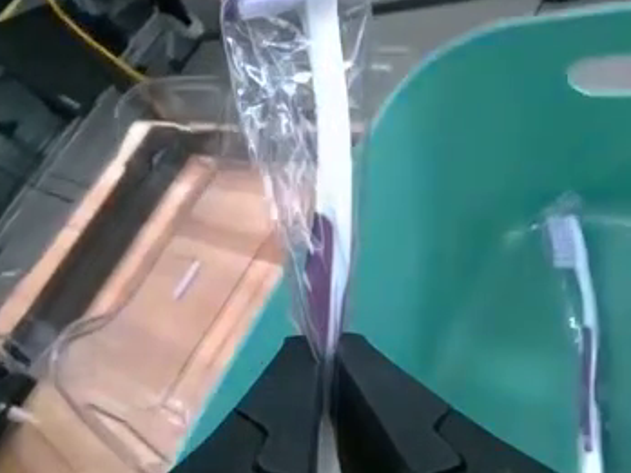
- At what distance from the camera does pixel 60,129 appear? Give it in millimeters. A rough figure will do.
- 3420 millimetres
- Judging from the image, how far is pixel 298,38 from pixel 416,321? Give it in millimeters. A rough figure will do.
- 217 millimetres
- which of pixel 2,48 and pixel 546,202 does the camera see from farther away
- pixel 2,48
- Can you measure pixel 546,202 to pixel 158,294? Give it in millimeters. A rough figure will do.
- 331 millimetres
